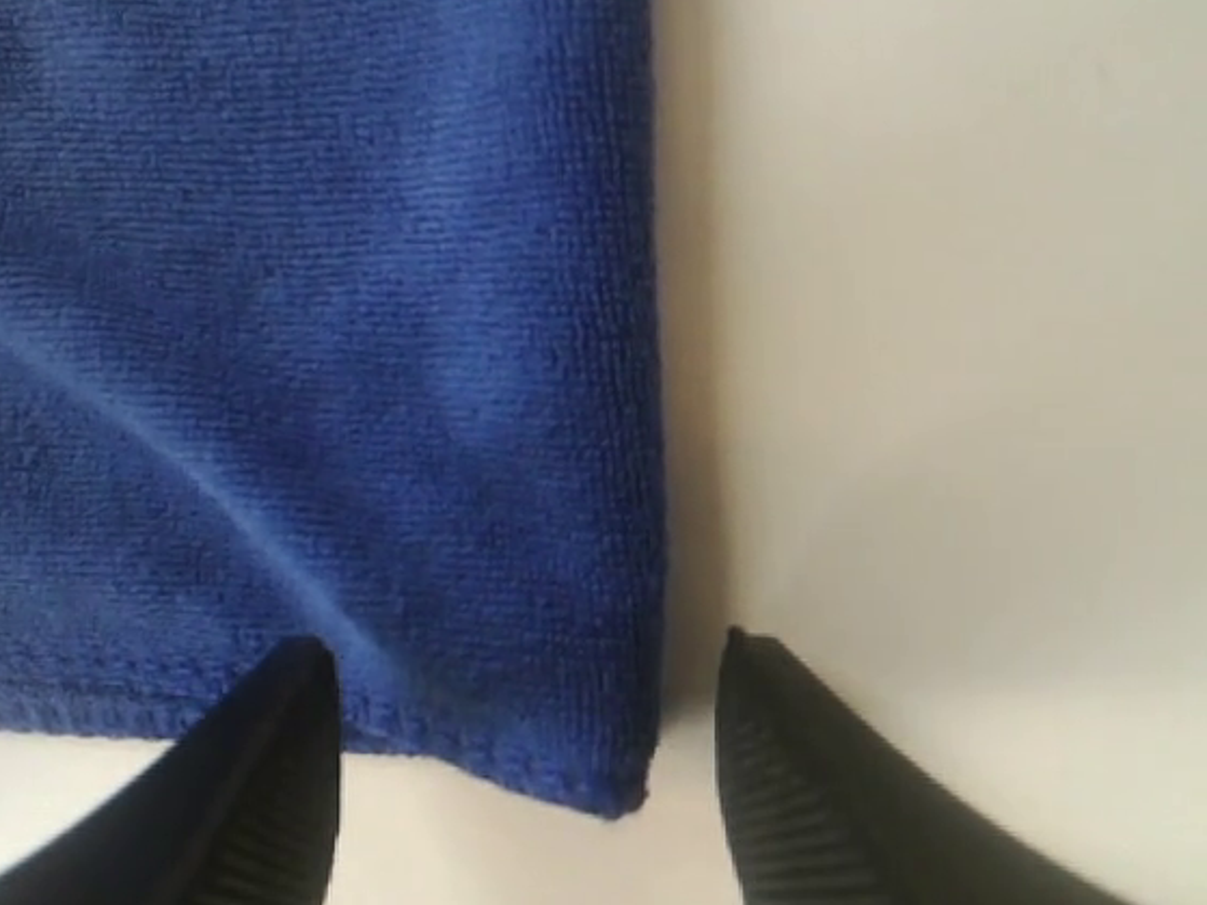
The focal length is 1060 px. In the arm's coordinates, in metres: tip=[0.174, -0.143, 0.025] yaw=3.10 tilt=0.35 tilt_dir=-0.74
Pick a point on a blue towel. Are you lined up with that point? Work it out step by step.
Blue towel: at (240, 271)
Going straight down, the gripper lands at: (527, 712)
Error right in the image: about -0.037 m
Error up in the image: about 0.049 m
Image right, in the arm's axes = (cos(yaw), sin(yaw)) = (cos(3.10), sin(3.10)) = (-0.999, 0.042)
Image up, in the arm's axes = (-sin(yaw), cos(yaw)) = (-0.042, -0.999)
Move = error right * image right + error up * image up = -0.037 * (-0.999, 0.042) + 0.049 * (-0.042, -0.999) = (0.035, -0.051) m
New position = tip + move = (0.174, -0.143) + (0.035, -0.051) = (0.209, -0.194) m
Length of the move = sqrt(0.035^2 + (-0.051)^2) = 0.062 m
Lined up (within 0.02 m)? 0.062 >= 0.02, so no
